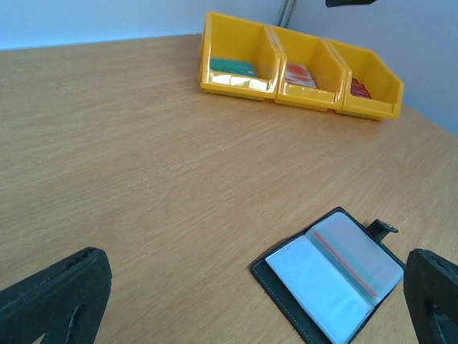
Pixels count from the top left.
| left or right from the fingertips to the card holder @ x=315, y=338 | right |
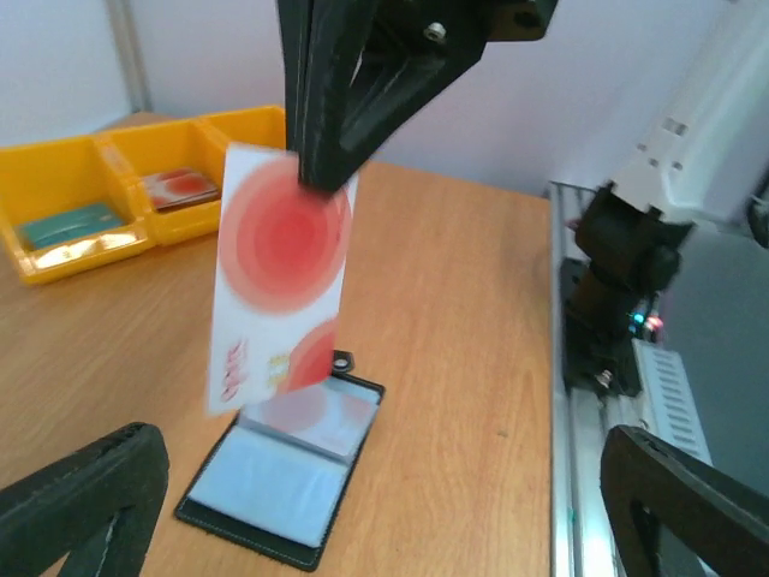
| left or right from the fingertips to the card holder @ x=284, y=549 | left |
